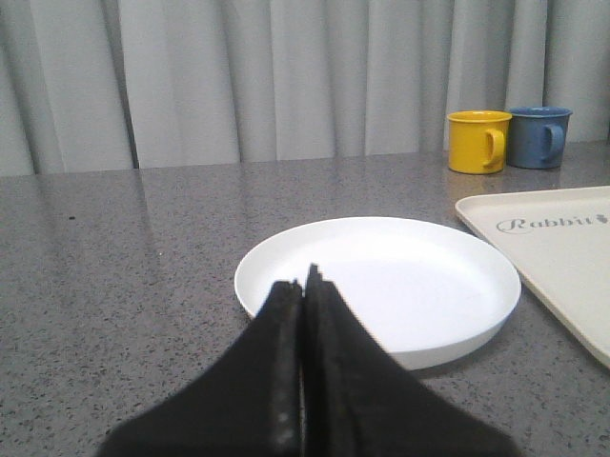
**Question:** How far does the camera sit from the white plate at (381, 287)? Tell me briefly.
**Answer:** Approximately 33.4 centimeters.

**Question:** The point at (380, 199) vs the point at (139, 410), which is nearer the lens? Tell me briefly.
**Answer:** The point at (139, 410) is nearer.

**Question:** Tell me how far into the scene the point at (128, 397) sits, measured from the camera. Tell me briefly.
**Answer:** Approximately 24.1 centimeters.

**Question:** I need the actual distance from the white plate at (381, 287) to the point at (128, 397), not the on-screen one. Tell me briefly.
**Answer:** Somewhere around 17.7 centimeters.

